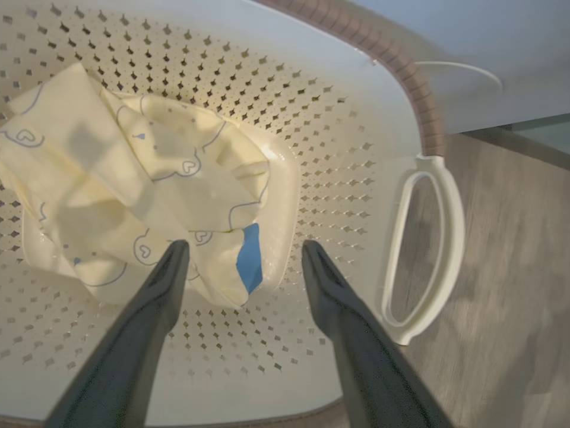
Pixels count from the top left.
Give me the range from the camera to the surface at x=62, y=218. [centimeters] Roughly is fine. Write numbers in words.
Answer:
Eighteen centimetres.
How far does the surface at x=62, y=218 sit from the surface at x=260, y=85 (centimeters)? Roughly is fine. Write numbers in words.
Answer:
Seventeen centimetres.
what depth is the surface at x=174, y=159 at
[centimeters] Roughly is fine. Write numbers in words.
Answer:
Twenty-one centimetres.
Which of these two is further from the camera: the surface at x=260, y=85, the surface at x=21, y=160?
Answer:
The surface at x=260, y=85.
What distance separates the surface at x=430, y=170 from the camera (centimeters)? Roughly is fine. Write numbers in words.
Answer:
Sixteen centimetres.
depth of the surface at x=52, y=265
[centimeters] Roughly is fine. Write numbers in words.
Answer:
Twenty-two centimetres.
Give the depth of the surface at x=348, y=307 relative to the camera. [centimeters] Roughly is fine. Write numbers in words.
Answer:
Eight centimetres.
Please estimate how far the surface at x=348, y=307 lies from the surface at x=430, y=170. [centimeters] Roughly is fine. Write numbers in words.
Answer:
Twelve centimetres.
